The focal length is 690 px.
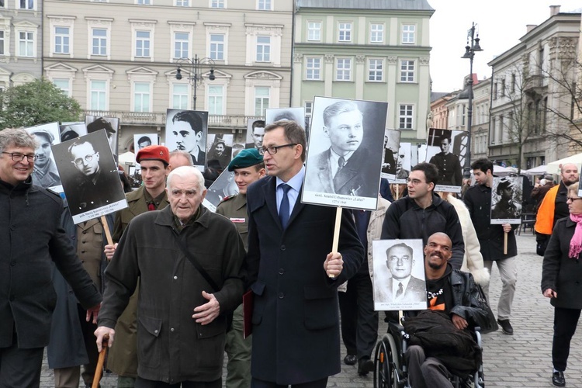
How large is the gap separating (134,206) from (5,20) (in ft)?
169

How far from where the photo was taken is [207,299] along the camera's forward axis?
397cm

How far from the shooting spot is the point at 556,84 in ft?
159

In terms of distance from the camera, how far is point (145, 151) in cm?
557

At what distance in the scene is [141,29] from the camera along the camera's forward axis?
53.1 meters

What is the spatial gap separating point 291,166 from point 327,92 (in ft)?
171

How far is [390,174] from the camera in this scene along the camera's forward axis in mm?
10898

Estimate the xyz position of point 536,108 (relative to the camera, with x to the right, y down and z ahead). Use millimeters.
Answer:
(19956, -6967, 55750)

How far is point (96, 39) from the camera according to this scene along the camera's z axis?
174ft

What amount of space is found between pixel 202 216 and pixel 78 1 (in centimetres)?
5260

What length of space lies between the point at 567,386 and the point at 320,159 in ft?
13.7

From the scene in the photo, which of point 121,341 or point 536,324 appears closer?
point 121,341

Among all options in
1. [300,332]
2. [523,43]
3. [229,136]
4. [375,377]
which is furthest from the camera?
[523,43]

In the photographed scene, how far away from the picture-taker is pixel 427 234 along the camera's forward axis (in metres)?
6.50

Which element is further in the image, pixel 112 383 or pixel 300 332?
pixel 112 383

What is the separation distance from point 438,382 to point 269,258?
1692mm

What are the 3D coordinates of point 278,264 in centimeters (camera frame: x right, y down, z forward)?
(-7, 40, 393)

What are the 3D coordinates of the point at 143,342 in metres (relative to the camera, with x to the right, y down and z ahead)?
(-0.85, 0.86, 3.97)

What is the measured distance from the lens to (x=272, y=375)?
12.9 ft

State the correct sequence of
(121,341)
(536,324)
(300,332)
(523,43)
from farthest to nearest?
1. (523,43)
2. (536,324)
3. (121,341)
4. (300,332)

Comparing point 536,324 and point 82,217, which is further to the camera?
point 536,324

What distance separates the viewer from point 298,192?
4.11 m

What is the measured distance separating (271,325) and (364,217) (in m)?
4.11
